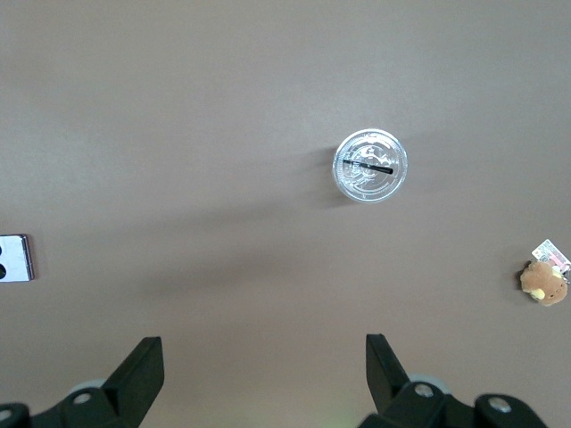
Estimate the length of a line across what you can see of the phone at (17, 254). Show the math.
Actual size ≈ 8.7 cm
Edges: (17, 234), (17, 282)
Apparent size = 282 - 234 = 48 px
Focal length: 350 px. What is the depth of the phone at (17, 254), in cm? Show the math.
Distance from the camera = focal length * actual size / apparent size = 350 * 8.7 / 48 = 63.4 cm
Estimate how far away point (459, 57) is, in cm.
55.9
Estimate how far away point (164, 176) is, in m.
0.601
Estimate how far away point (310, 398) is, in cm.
66.9
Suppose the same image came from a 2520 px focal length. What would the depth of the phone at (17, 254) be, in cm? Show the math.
Distance from the camera = focal length * actual size / apparent size = 2520 * 8.7 / 48 = 456.8 cm
